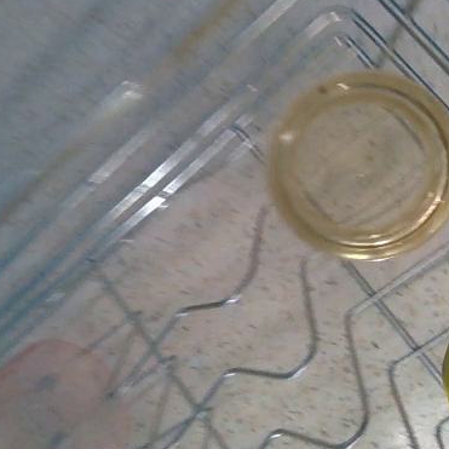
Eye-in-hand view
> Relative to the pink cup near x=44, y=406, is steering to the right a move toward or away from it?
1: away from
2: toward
1
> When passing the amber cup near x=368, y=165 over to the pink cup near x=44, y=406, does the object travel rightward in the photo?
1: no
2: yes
1
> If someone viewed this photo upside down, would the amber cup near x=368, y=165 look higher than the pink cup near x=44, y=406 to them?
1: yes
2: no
2
